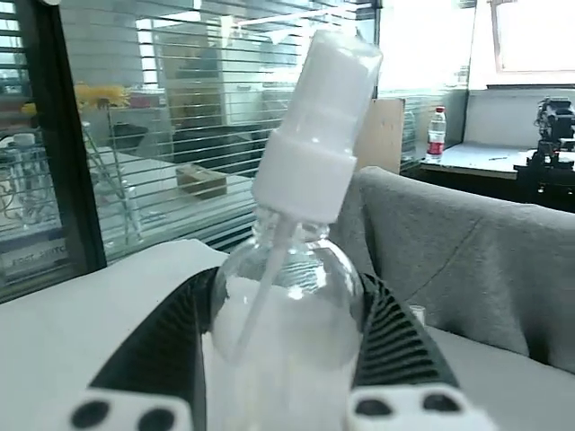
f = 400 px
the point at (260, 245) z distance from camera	111 mm
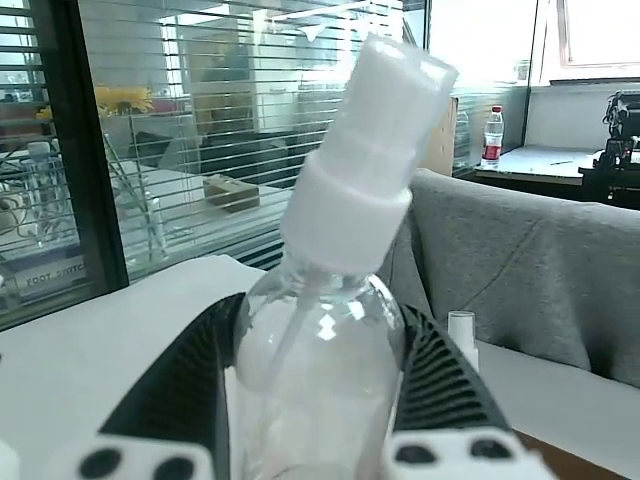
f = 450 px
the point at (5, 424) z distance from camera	359 mm
